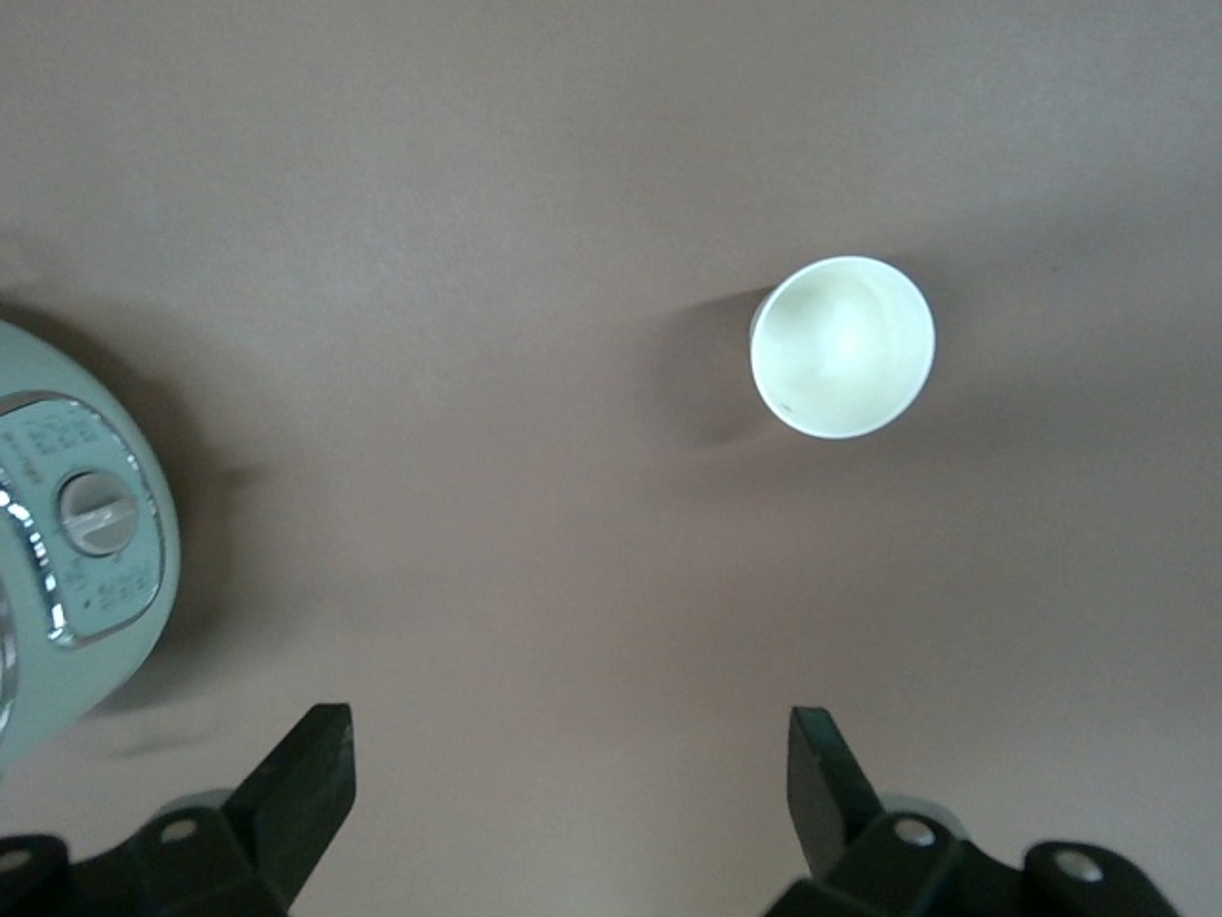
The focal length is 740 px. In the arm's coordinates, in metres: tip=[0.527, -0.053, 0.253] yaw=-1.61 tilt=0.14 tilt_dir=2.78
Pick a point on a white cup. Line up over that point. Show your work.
White cup: at (842, 335)
Going straight down, the gripper lands at: (619, 474)
Error right in the image ≈ 0.120 m
Error up in the image ≈ 0.076 m
Image right, in the arm's axes = (cos(yaw), sin(yaw)) = (cos(-1.61), sin(-1.61)) = (-0.039, -0.999)
Image up, in the arm's axes = (-sin(yaw), cos(yaw)) = (0.999, -0.039)
Move = error right × image right + error up × image up = 0.120 × (-0.039, -0.999) + 0.076 × (0.999, -0.039) = (0.071, -0.123) m
Goal = tip + move = (0.527, -0.053) + (0.071, -0.123) = (0.598, -0.176) m
Length of the move = √(0.071² + (-0.123)²) = 0.142 m
Lined up already (within 0.02 m)? 0.142 ≥ 0.02, so no
